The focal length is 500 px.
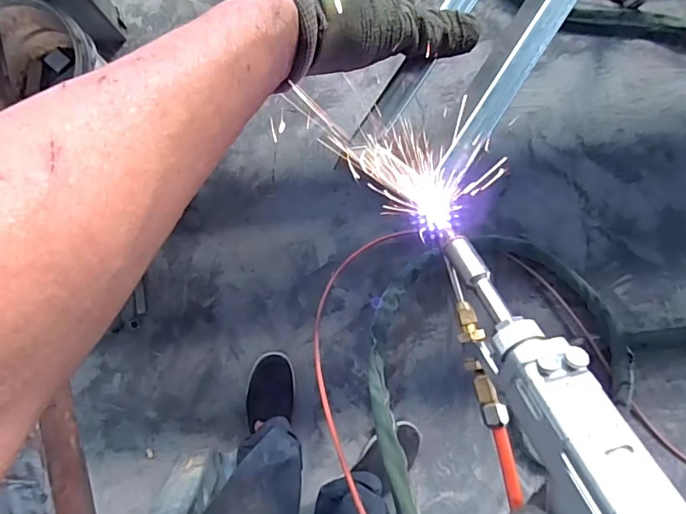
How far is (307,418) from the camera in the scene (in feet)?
3.903

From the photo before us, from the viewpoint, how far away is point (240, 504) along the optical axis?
73.6 cm

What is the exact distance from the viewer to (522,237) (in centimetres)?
120.0

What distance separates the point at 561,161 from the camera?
3.963ft

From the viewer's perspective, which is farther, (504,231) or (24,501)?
(504,231)

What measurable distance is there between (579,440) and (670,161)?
1.271m

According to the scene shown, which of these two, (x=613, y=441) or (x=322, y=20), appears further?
(x=322, y=20)

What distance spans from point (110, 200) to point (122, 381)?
44.38 inches

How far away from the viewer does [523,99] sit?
1194 mm

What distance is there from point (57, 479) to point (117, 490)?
75.3 cm

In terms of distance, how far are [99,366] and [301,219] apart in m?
0.579

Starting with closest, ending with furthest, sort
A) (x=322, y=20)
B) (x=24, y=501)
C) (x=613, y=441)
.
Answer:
(x=613, y=441)
(x=322, y=20)
(x=24, y=501)

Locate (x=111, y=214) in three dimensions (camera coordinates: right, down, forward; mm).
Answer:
(-82, -16, 174)

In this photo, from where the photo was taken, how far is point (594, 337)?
1.221 m

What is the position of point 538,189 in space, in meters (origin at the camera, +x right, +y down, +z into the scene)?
(0.480, -0.170, 1.220)

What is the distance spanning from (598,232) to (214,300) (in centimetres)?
94.6

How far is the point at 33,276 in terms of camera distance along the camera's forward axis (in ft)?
0.498

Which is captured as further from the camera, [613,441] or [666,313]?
[666,313]

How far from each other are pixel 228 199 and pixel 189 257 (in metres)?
0.161

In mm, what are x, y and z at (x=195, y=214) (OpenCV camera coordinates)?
(-345, -102, 1141)

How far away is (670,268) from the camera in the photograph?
4.093 feet

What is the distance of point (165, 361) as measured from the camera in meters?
1.167

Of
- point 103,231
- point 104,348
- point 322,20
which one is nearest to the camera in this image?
point 103,231
